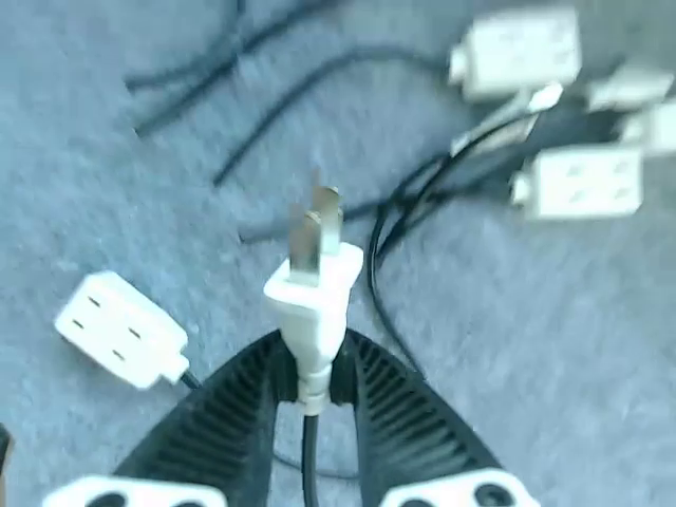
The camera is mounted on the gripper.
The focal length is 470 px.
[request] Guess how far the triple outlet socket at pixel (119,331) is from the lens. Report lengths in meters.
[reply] Approximately 0.207m.
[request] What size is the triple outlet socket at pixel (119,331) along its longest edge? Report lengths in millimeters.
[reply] Approximately 58mm.
